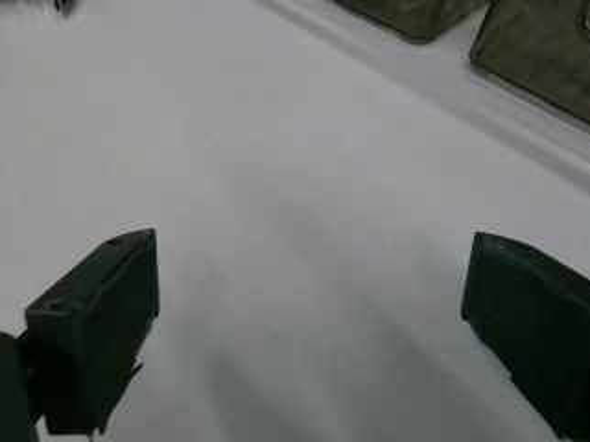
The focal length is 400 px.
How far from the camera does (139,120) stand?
0.554ft

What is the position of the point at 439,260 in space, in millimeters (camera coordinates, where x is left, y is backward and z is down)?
(-46, -132, 13)

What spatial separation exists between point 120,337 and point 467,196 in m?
0.124

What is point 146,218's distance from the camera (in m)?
0.140

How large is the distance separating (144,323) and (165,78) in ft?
0.460

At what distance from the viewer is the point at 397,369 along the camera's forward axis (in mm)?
112

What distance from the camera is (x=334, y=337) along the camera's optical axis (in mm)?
117

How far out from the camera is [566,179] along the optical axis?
0.503 feet

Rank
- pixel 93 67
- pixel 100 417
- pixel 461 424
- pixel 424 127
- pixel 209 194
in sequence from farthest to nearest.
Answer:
pixel 93 67 → pixel 424 127 → pixel 209 194 → pixel 461 424 → pixel 100 417

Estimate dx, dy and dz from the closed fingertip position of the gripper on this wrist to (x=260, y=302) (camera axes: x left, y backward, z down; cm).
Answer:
(1.2, -1.0, 1.9)

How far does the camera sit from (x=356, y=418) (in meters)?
0.105

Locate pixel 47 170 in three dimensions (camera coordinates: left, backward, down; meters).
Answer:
(0.098, -0.152, -0.020)

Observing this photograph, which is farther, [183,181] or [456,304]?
[183,181]

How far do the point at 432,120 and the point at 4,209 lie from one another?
0.562ft

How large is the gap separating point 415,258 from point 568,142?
88mm

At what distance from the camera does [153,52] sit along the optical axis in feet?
0.649

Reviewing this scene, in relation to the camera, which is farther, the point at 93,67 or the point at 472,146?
the point at 93,67

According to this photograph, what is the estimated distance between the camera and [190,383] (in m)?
0.108

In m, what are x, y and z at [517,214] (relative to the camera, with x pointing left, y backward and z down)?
(-0.077, -0.143, -0.002)

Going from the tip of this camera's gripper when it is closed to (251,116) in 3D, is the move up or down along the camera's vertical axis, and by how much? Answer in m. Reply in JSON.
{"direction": "up", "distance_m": 0.051}

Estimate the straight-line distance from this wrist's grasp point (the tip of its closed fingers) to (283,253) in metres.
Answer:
0.022

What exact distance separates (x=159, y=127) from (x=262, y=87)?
50 mm

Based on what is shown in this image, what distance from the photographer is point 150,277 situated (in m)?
0.085

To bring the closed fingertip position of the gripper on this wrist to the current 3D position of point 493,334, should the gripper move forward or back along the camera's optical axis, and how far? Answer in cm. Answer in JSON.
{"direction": "back", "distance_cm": 2.7}

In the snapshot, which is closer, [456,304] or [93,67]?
[456,304]

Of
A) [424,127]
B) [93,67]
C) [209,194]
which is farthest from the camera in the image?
[93,67]

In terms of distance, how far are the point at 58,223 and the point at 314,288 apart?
0.094 m
